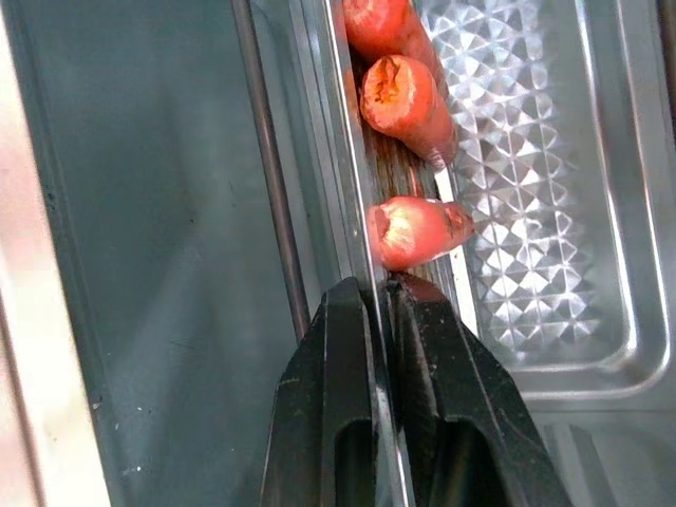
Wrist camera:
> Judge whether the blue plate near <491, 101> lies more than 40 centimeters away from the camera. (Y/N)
No blue plate visible
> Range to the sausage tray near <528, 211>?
21.9 centimeters
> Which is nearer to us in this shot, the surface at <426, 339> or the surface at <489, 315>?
The surface at <426, 339>
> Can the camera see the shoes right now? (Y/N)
N
